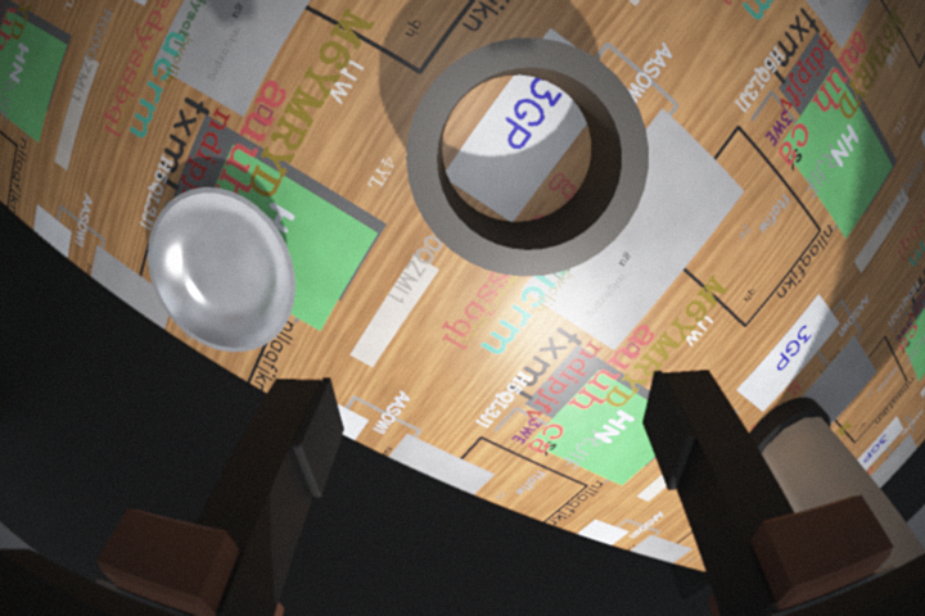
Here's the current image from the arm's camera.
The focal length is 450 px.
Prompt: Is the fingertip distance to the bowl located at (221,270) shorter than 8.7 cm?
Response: no

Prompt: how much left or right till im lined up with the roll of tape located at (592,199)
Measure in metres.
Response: 0.048 m right

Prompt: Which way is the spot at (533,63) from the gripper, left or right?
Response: right

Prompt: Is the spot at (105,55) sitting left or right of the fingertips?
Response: left

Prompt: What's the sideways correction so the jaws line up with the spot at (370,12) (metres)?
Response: 0.058 m left

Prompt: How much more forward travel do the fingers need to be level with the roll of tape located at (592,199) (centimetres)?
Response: 12.3 cm

